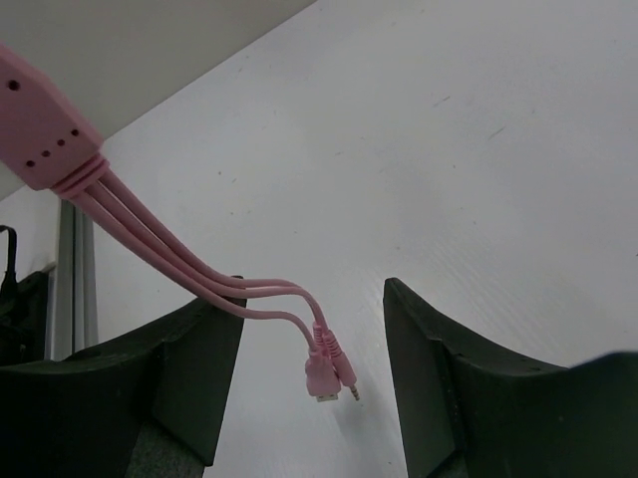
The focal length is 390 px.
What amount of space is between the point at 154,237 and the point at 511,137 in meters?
0.288

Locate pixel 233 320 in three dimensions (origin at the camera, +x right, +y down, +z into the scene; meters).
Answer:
(-0.032, 0.029, 0.133)

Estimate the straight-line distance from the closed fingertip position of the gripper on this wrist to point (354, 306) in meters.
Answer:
0.128

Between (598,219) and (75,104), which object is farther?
(75,104)

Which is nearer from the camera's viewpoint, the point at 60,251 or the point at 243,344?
the point at 243,344

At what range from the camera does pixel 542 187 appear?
269mm

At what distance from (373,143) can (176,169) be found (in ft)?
0.751

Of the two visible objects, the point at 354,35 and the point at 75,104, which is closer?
the point at 354,35

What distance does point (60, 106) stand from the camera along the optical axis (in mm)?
70

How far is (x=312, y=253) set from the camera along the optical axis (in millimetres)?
309

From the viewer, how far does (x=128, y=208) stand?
8.7cm

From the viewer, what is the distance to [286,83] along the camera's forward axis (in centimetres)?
45.3

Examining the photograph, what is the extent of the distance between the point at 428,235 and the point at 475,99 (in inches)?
5.53

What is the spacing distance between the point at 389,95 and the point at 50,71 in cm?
41.0

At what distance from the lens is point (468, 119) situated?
32.6cm

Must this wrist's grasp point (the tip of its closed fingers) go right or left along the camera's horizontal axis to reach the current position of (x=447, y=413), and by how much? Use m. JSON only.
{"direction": "right", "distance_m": 0.027}

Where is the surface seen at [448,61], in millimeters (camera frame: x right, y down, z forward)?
(116, -169, 374)

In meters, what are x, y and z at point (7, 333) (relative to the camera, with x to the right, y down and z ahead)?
(-0.286, 0.087, 0.345)

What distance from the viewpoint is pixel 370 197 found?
319 mm

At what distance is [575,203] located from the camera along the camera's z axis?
25.4 centimetres

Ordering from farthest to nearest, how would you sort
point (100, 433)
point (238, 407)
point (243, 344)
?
point (243, 344) > point (238, 407) > point (100, 433)

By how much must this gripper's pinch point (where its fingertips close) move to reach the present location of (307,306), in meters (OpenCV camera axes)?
(-0.009, 0.032, 0.136)

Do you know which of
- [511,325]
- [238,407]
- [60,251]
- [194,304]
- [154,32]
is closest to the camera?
[194,304]

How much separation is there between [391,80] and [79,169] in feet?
1.187

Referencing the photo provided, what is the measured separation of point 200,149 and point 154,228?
0.381 metres

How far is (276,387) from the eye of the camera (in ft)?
0.853

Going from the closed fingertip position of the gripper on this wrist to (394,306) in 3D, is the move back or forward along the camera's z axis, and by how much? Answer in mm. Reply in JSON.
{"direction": "back", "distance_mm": 27}
